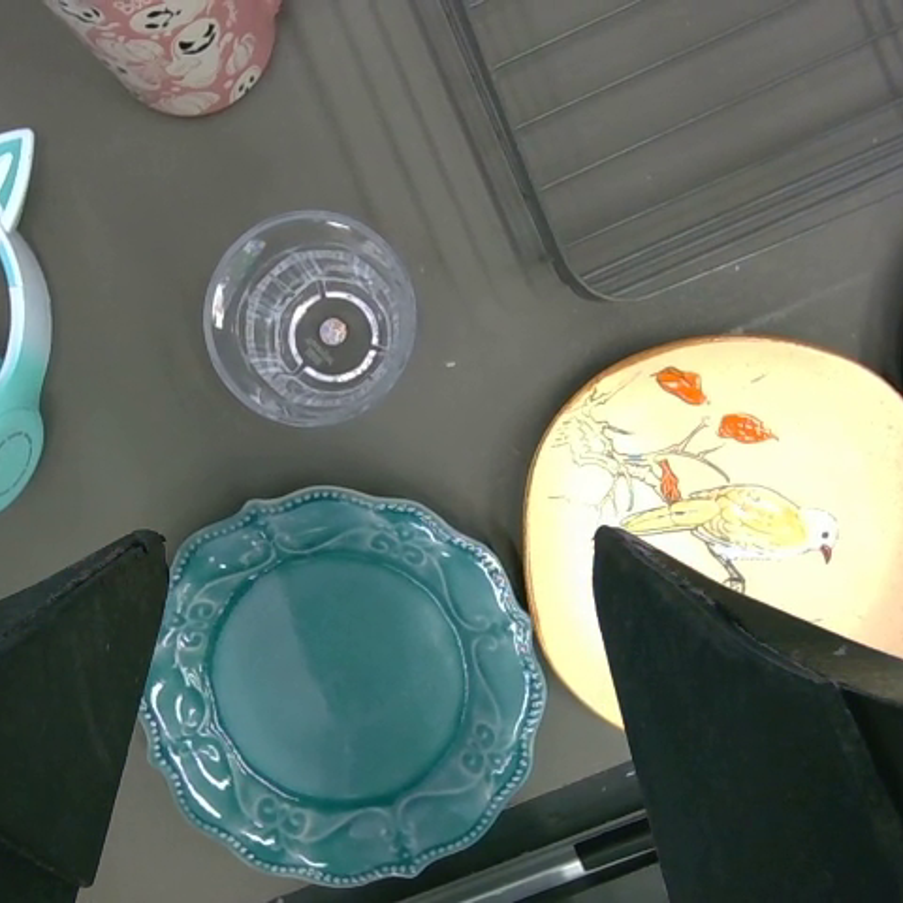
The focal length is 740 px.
If the robot kept only the right half of the image, would the part of the dish rack @ 659,140 still be visible?
yes
After giving the photo a quarter turn to the right, is the gripper below or above the pink mug @ 187,57?
below
Does the pink mug @ 187,57 lie within pixel columns 0 to width / 2?
yes
